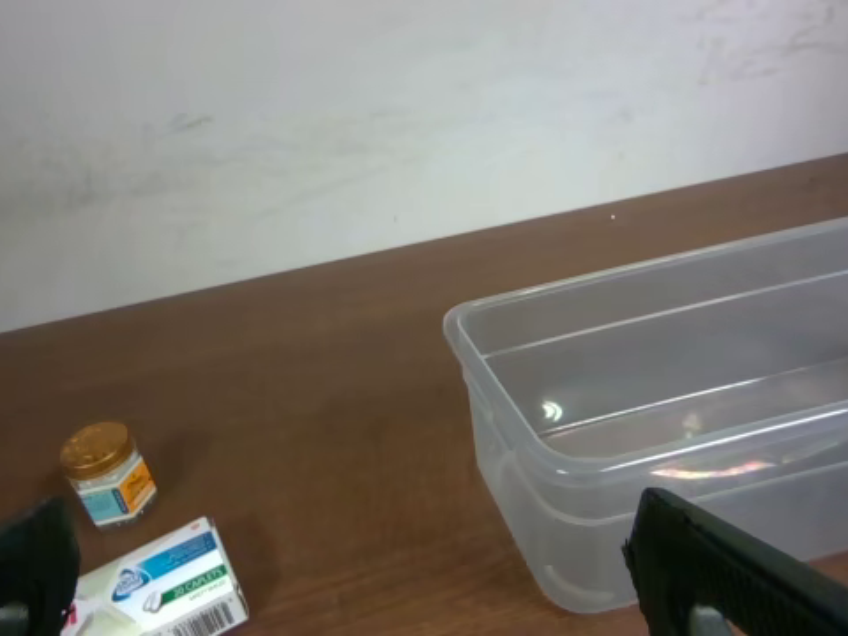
[request] Which side of centre would the box at [174, 592] appear on in a copy of this photo wrongly mirrored left-to-right once, left or right?
A: left
B: right
[reply] B
[request] Would packing the jar away shrink the tally of items left of the gripper in the camera's view?
A: yes
B: no
[reply] A
